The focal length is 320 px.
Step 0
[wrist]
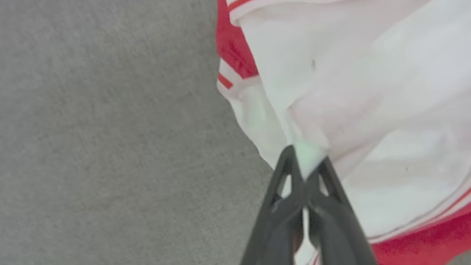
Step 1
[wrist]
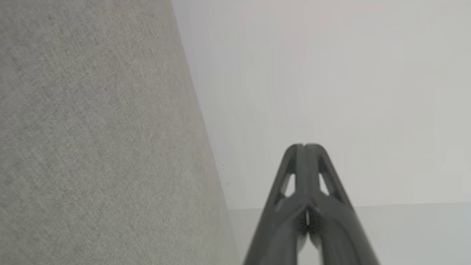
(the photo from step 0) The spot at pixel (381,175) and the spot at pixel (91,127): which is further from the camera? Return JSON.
{"answer": "spot at pixel (91,127)"}
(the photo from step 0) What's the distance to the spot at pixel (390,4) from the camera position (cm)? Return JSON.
{"answer_cm": 14.4}
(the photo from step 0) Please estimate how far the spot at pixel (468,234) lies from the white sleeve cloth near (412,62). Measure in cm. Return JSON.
{"answer_cm": 11.2}
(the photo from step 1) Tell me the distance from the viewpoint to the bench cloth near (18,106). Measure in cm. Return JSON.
{"answer_cm": 18.3}
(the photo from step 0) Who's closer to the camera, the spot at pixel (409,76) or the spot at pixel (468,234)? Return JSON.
{"answer": "spot at pixel (409,76)"}
